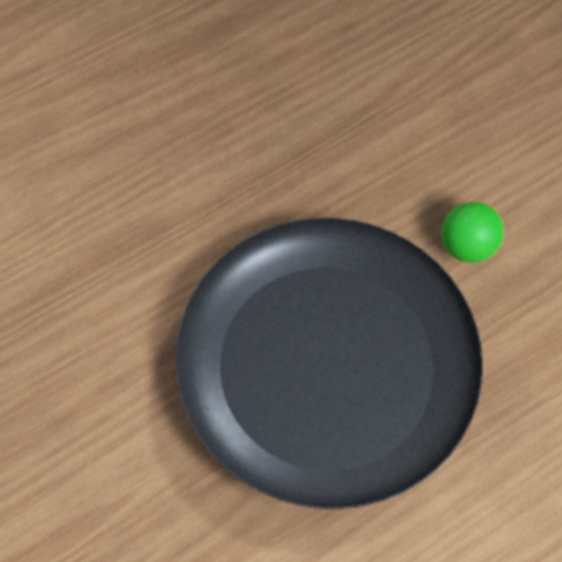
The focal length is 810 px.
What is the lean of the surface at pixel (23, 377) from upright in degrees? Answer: 90
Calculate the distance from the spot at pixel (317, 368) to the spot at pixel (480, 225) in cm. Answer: 14.7
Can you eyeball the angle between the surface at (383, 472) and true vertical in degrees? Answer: 67
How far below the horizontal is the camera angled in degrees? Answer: 66
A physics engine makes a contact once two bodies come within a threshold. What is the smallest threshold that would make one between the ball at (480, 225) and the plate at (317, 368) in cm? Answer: 1.6
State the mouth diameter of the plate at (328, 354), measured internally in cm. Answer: 20.2
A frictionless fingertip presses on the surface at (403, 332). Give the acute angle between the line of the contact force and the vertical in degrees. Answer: 0
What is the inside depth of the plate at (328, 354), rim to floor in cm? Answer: 2.4
